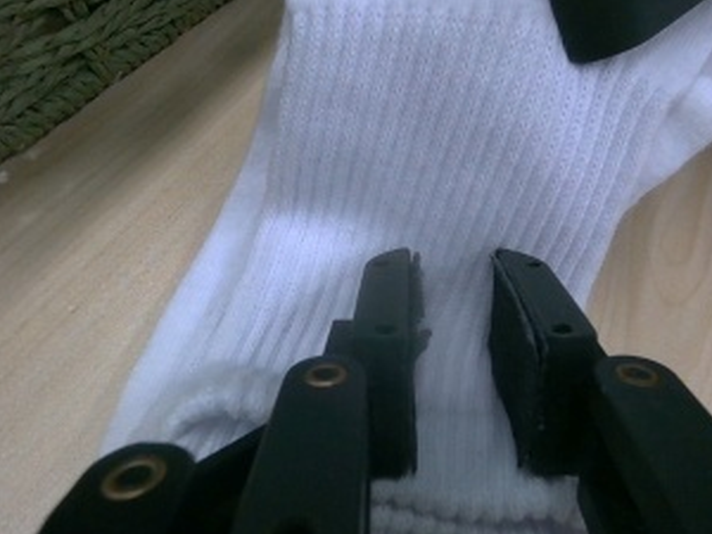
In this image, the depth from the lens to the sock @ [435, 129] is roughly 9.4 centimeters.
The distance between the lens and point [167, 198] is 12.6 centimeters.
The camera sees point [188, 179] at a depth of 12.9 centimeters.
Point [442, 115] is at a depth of 9.2 centimeters.
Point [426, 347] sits 9.6 centimeters from the camera.
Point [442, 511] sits 8.0 centimeters from the camera.
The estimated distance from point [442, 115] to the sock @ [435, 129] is 0.3 centimeters.
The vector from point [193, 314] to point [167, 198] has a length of 4.1 centimeters.
